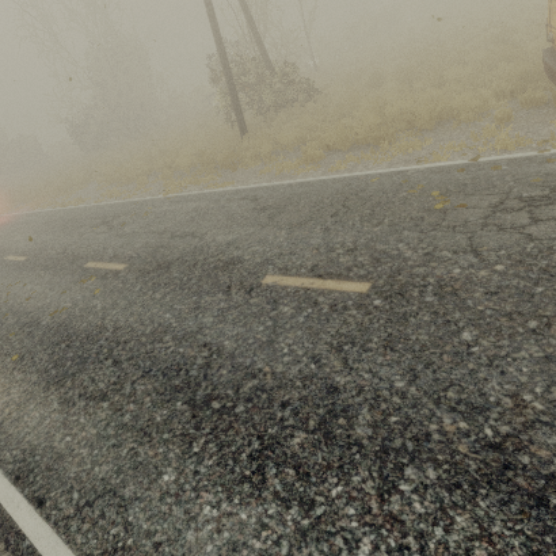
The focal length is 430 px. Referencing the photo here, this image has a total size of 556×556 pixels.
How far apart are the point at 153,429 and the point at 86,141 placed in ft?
99.6

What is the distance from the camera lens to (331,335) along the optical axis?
178 inches

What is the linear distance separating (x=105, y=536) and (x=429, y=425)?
2.67 metres

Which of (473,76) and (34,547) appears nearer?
(34,547)

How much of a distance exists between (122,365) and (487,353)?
3.95 metres

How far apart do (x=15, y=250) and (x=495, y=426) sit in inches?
523

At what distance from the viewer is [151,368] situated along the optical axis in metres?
5.07

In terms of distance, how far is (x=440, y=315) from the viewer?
428 cm

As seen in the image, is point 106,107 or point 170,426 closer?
point 170,426

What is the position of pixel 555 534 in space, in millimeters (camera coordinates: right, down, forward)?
(1460, 1364, 2648)

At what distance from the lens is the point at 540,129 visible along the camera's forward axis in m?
7.75

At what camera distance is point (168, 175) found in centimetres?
1455

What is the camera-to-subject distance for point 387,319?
4465 millimetres

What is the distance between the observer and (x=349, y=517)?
304 cm

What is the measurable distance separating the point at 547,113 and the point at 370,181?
3456 millimetres

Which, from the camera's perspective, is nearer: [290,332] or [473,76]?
[290,332]

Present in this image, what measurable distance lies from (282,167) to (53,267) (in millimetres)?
6034

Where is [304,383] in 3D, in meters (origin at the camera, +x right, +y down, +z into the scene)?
(0.21, 0.94, 4.10)

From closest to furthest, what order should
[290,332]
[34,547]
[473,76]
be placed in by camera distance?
[34,547], [290,332], [473,76]

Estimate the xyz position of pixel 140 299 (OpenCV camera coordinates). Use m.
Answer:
(-2.19, 0.32, 6.66)

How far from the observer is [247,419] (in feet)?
13.0

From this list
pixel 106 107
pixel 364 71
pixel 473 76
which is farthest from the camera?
pixel 106 107

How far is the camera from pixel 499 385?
11.4 ft
